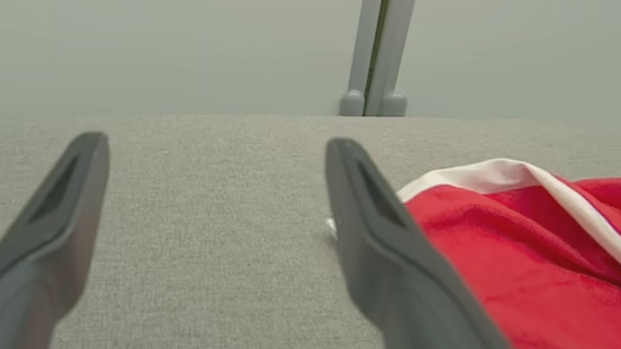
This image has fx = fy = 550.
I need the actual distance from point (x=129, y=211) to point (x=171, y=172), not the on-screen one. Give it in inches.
2
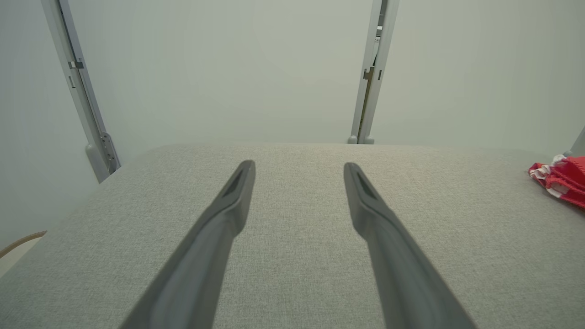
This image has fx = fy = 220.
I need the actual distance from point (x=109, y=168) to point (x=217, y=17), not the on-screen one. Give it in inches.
27
